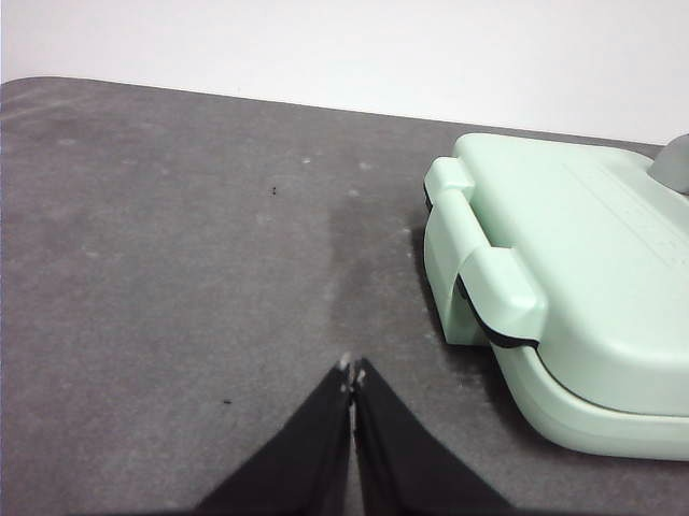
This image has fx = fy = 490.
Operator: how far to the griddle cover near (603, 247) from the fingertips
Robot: 7.4 inches
